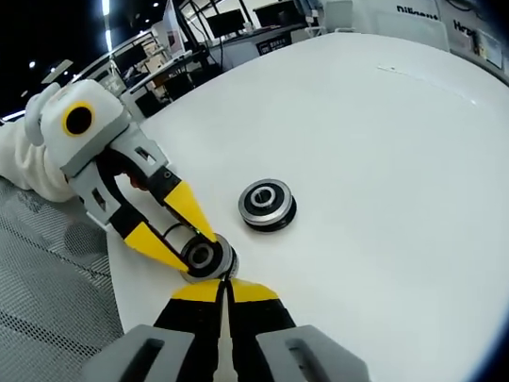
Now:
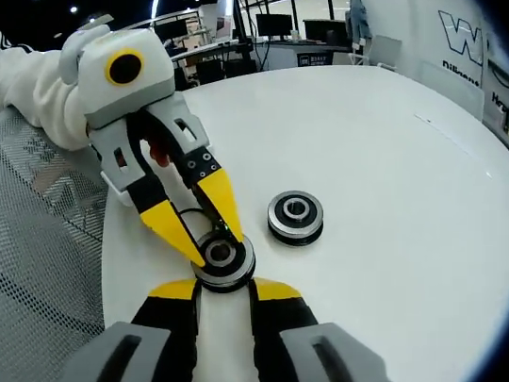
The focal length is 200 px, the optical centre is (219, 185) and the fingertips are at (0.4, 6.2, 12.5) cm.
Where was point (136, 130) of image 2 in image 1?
[106, 168]
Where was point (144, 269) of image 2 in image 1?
[147, 286]
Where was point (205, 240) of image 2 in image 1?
[188, 247]
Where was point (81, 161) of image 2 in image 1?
[74, 209]
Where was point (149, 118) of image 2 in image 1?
[114, 154]
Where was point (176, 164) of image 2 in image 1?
[147, 188]
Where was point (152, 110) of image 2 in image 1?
[115, 147]
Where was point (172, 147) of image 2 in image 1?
[138, 174]
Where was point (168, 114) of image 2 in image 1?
[128, 146]
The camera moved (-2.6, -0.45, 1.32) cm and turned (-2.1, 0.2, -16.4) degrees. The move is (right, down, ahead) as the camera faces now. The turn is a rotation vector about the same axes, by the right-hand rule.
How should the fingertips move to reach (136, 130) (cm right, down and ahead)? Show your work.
Same point in image 1: (106, 168)
Lens distortion: too large to triangulate
Depth ~ 15.2 cm
Right of the camera ~ -6.9 cm
Down from the camera ~ -4.6 cm
From the fingertips = (right, down, depth) - fingertips = (-6.9, -4.6, 15.2) - (0.4, 6.2, 12.5) = (-7.3, -10.8, 2.7) cm
Between the fingers? no
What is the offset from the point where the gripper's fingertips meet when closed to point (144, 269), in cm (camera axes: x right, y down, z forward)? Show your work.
Same point in image 1: (147, 286)
Lens distortion: too large to triangulate
Depth ~ 14.1 cm
Right of the camera ~ -5.9 cm
Down from the camera ~ 6.6 cm
From the fingertips = (right, down, depth) - fingertips = (-5.9, 6.6, 14.1) - (0.4, 6.2, 12.5) = (-6.3, 0.4, 1.6) cm
Between the fingers? no
